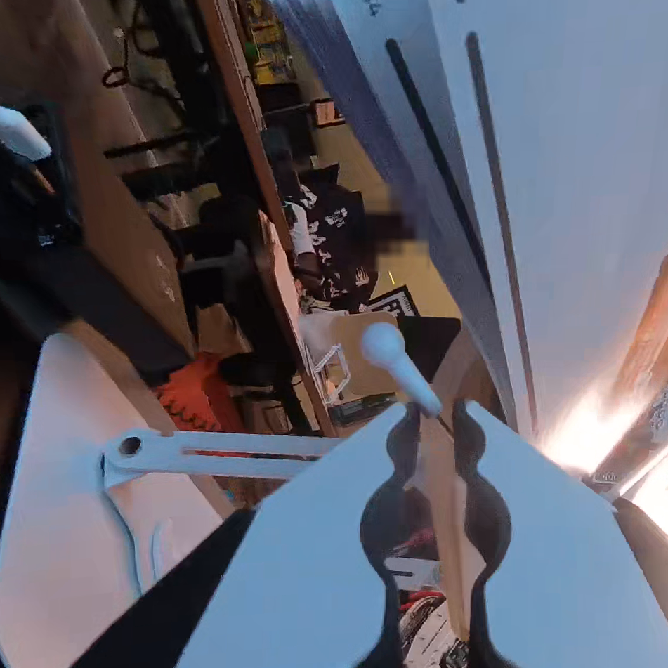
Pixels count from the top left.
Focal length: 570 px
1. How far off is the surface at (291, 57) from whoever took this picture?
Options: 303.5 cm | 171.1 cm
303.5 cm
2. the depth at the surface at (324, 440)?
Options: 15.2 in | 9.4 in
9.4 in
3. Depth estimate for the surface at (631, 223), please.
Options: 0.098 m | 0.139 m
0.139 m
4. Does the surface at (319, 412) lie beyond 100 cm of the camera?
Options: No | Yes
Yes
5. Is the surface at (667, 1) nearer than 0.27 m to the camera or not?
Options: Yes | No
Yes
